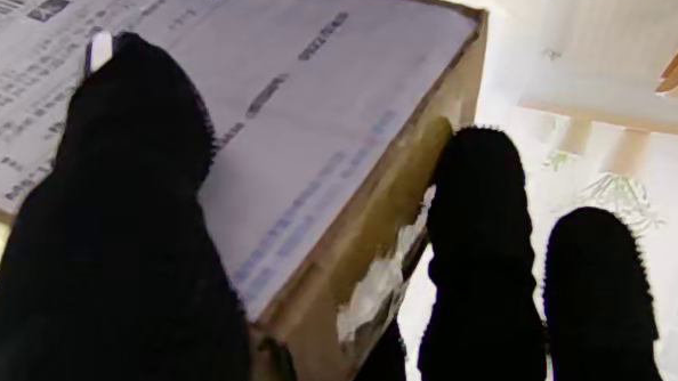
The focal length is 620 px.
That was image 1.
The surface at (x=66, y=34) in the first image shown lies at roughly 5.4in from the camera.
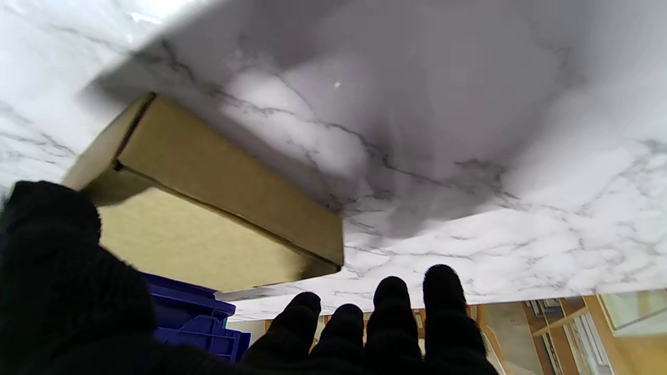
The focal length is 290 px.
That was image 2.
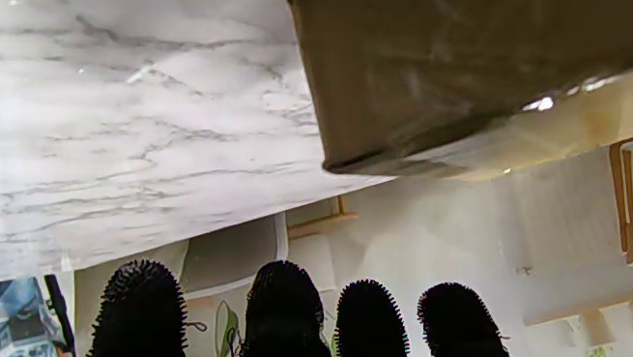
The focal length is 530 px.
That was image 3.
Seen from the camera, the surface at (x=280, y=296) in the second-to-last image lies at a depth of 13.5in.
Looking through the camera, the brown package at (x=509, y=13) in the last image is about 3.6in away.
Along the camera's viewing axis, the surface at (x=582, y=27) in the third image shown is 3.4in out.
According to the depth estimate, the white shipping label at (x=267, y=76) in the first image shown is 4.6in from the camera.
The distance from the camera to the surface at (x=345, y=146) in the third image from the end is 4.1in.
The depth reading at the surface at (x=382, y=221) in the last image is 23.5in.
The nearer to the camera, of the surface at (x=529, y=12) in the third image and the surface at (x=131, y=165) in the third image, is the surface at (x=529, y=12) in the third image.
